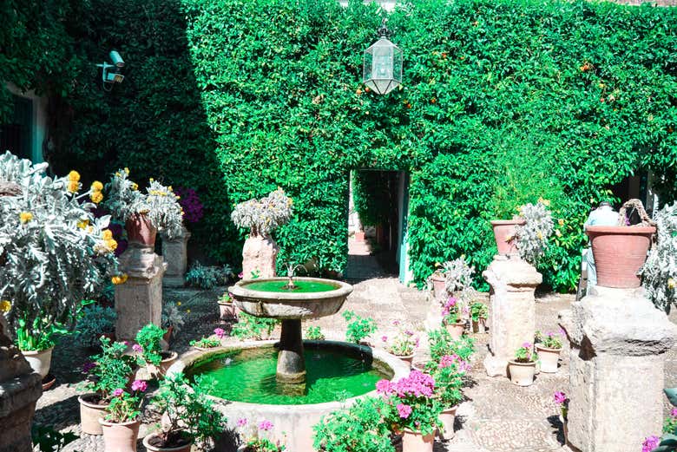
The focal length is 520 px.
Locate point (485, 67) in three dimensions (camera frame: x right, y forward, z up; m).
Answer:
(2.77, 9.77, 2.99)

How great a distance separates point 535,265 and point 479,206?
350cm

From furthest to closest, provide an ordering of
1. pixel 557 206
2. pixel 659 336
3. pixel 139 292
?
pixel 557 206 → pixel 139 292 → pixel 659 336

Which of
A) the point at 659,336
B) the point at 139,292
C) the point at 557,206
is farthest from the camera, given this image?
the point at 557,206

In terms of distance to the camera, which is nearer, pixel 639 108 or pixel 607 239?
pixel 607 239

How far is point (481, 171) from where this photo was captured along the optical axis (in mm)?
9727

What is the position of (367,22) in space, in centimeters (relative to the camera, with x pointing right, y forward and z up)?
(55, 980, 386)

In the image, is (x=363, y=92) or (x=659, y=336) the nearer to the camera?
(x=659, y=336)

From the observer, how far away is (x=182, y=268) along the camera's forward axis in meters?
9.56

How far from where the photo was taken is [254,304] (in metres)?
4.11

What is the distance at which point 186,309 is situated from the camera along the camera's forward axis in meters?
7.90

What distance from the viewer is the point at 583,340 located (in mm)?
3428

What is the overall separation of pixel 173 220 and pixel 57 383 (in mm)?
2167

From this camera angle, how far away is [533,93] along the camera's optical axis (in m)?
9.70

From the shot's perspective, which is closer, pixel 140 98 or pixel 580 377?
pixel 580 377

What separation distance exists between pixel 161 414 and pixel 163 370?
1033 millimetres

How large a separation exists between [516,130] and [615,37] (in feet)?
8.20

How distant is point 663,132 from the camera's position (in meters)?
9.66

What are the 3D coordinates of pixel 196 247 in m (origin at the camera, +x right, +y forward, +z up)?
(-2.81, 10.27, -0.43)

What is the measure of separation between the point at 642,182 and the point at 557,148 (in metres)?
3.35

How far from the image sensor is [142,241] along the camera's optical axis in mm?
5703

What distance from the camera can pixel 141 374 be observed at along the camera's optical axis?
5.16 m

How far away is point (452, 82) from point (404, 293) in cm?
405
